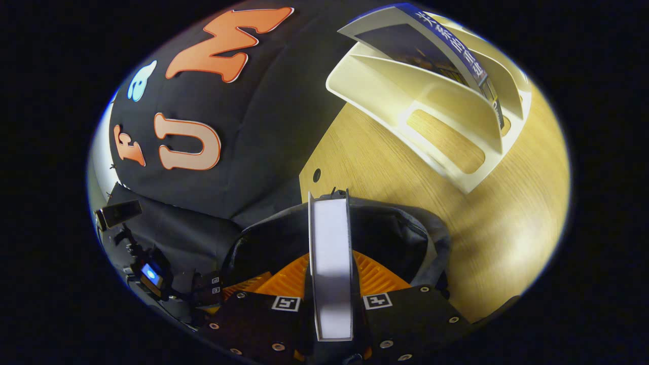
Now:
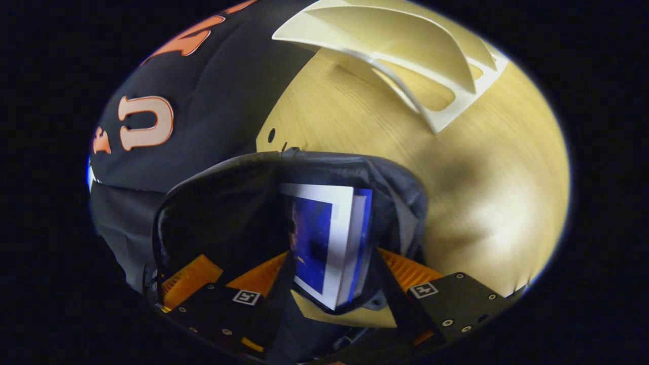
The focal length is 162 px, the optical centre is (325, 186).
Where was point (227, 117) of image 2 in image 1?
[279, 156]
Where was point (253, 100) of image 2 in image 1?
[302, 143]
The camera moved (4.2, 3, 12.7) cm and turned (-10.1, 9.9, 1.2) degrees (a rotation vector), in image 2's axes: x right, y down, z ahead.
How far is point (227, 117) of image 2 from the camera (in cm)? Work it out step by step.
Same point in image 1: (279, 156)
Lens distortion: too large to triangulate
Depth ≈ 45.6 cm
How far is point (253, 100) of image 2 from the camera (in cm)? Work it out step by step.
Same point in image 1: (302, 143)
Lens distortion: too large to triangulate
Depth ≈ 44.6 cm
